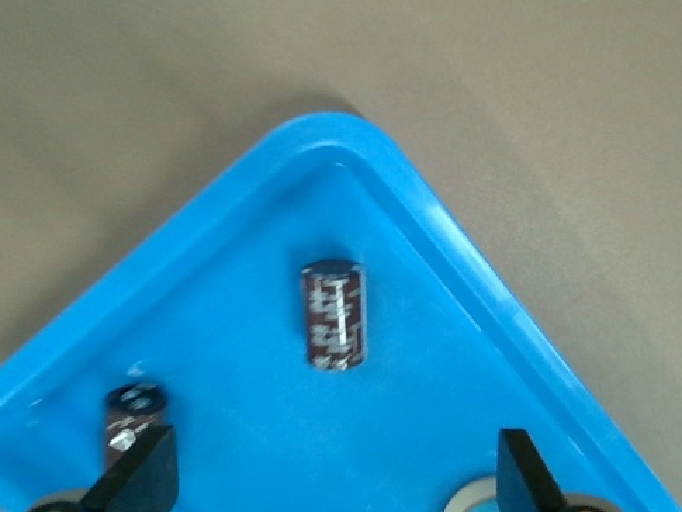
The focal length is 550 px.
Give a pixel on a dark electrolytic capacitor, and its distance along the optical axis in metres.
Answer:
(336, 314), 0.252 metres

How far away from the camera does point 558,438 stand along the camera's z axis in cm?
30.0

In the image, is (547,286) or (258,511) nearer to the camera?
(547,286)

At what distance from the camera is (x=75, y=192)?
10.49 inches

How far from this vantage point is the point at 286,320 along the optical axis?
28.0 cm

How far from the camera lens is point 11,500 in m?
0.279

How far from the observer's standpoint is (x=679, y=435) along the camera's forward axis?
0.994 ft

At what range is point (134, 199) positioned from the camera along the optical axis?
0.267 m

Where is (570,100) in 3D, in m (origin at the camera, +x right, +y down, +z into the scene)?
(0.108, -0.073, 0.250)

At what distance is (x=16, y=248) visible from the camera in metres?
0.275

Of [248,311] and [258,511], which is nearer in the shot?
[248,311]

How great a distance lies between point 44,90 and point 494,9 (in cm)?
20.7

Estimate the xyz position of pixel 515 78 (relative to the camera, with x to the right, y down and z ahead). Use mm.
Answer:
(81, -83, 247)

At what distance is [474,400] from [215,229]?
16.4 centimetres

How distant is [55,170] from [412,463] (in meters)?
0.239

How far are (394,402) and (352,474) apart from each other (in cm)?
5.1

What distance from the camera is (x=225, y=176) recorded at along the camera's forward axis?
0.755ft

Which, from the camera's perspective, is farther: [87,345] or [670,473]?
[670,473]

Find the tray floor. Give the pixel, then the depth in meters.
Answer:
(380, 457), 0.304 meters
